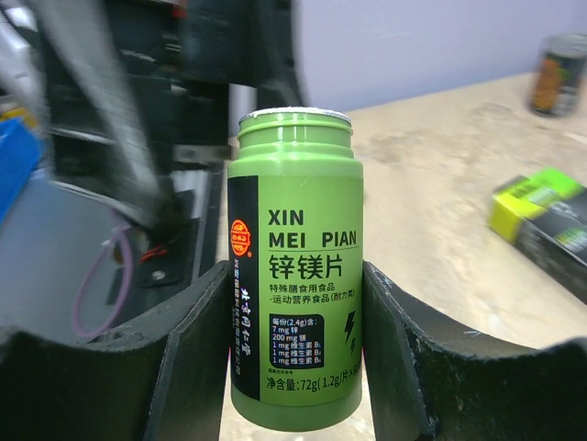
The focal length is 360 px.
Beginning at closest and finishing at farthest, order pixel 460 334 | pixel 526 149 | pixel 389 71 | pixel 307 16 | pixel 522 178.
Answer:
pixel 460 334 → pixel 522 178 → pixel 526 149 → pixel 307 16 → pixel 389 71

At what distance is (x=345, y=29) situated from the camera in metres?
0.655

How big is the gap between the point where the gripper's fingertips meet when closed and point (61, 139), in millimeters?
115

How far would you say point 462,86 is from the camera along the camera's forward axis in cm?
75.3

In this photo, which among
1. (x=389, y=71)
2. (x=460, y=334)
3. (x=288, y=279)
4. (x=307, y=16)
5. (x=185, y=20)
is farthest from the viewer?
(x=389, y=71)

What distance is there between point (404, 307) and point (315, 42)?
67.7 cm

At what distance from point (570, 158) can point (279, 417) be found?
62.1 centimetres

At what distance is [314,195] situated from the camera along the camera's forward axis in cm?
10.9

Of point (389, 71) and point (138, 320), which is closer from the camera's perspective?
point (138, 320)

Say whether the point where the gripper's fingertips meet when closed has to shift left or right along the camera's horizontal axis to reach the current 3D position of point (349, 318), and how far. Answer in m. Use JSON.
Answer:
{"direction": "right", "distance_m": 0.018}

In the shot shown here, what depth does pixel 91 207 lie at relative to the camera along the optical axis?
68.8cm

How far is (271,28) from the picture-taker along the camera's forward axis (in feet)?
0.615

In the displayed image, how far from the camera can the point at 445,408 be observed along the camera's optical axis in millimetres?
62

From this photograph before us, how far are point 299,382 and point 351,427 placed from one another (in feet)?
1.005

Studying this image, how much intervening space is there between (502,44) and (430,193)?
15.24 inches

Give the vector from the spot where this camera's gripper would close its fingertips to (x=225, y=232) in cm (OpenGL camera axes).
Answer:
(-12.2, 0.7, -44.0)

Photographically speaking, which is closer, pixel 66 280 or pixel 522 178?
pixel 522 178

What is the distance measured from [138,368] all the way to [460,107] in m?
0.744

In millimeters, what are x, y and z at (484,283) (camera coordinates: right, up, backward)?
(227, -71, -443)

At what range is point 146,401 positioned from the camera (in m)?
0.062

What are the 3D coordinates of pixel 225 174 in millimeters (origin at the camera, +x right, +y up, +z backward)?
(-145, 99, -690)

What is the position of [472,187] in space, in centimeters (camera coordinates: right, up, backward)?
(26.1, 5.8, -54.5)

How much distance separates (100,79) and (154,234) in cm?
47.6

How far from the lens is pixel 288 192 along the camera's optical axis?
4.27 inches

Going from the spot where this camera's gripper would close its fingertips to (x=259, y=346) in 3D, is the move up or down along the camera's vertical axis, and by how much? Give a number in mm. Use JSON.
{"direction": "down", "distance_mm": 20}

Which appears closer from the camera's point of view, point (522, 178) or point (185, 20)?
point (185, 20)

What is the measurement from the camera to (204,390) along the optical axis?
0.318 ft
